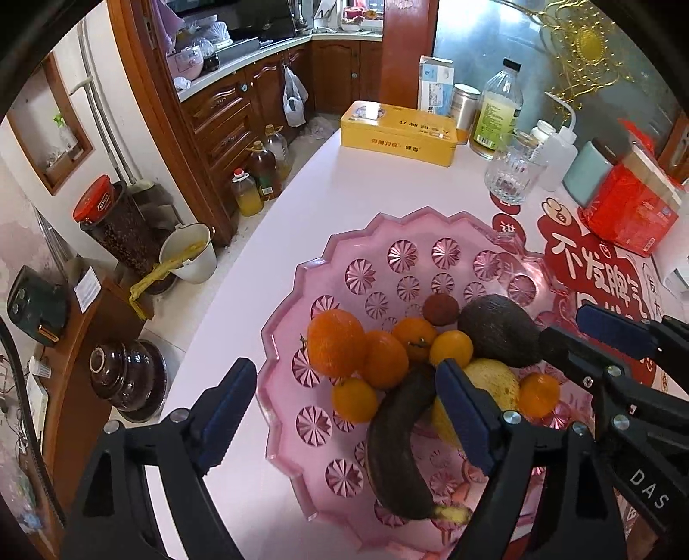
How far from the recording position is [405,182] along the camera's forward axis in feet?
1.113

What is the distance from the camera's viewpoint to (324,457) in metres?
0.150

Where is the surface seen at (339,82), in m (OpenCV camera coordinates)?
(-0.027, -1.509, 1.462)

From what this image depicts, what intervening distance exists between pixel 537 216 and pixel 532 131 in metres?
0.197

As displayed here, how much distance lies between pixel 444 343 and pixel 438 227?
10.4cm

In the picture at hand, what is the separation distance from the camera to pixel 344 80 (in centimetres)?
144.6

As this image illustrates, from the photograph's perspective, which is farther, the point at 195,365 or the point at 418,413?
the point at 195,365

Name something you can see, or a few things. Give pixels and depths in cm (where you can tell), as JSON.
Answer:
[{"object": "pink cut-glass bowl", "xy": [302, 276]}, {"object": "pale table", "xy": [388, 181], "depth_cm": 33.9}, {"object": "blackened banana", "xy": [398, 448], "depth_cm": 15.0}, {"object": "dark avocado", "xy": [500, 330], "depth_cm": 17.3}, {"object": "small reddish fruit", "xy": [440, 308], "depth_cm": 21.3}]

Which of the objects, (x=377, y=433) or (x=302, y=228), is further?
(x=302, y=228)

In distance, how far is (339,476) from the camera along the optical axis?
0.143 m

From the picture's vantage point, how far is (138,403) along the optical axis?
2.288 ft

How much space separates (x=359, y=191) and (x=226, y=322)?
0.229 meters

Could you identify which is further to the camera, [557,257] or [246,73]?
[246,73]

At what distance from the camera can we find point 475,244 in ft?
0.727

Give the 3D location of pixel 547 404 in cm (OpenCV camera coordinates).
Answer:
(16.1, 8.8, 14.7)

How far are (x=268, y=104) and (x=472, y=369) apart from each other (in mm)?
1583

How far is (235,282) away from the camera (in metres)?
0.266

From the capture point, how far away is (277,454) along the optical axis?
13.2cm
